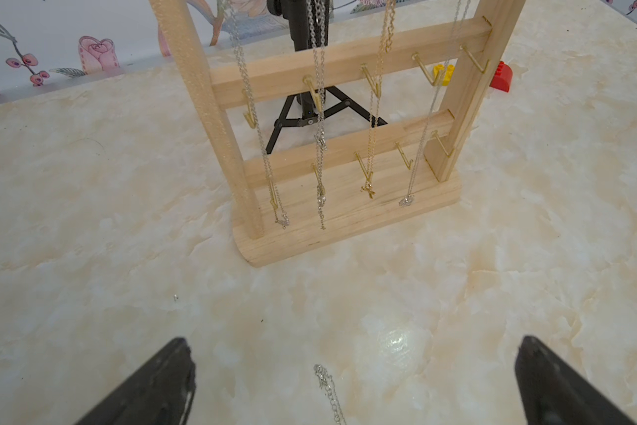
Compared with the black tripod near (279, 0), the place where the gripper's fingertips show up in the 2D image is lower.
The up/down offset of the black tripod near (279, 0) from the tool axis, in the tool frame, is 8 centimeters up.
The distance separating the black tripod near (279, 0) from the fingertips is 29 centimeters.
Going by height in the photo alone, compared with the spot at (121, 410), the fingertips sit higher.
